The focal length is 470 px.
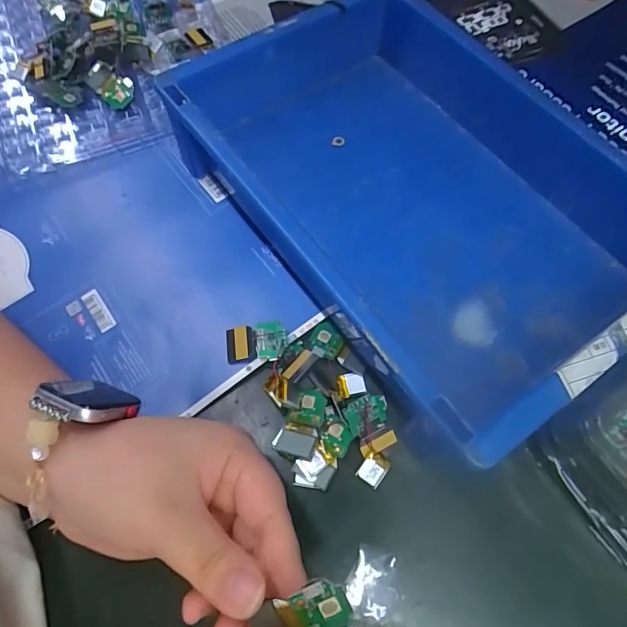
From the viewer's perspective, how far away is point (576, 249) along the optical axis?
0.32 m

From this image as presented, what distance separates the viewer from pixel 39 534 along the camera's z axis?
0.822 feet

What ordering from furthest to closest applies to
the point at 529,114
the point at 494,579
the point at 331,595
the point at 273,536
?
the point at 529,114, the point at 494,579, the point at 273,536, the point at 331,595

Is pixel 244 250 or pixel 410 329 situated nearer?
pixel 410 329

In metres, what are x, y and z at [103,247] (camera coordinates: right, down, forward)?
(-0.151, -0.048, 0.332)

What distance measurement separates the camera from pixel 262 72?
1.096 feet

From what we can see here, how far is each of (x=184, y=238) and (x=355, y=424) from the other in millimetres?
178

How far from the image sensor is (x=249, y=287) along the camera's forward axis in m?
0.31

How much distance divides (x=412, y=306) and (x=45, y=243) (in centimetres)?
26.1

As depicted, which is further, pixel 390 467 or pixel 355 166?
pixel 355 166

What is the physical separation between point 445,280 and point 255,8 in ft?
1.11

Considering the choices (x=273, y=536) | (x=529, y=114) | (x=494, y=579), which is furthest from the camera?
(x=529, y=114)

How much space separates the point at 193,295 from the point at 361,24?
24.5cm

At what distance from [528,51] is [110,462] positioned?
486mm

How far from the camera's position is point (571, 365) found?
22.6 centimetres

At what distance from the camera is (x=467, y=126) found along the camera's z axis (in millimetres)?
369

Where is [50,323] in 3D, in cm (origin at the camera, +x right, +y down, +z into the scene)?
(-17.3, 0.7, 30.4)

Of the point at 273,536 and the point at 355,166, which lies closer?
the point at 273,536

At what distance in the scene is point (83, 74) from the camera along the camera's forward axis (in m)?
0.37

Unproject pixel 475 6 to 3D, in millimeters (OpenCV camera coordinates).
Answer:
(160, -303, 463)

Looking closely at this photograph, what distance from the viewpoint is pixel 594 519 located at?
23.9 centimetres

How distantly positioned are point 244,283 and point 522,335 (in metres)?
0.18

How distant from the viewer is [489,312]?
0.961 feet
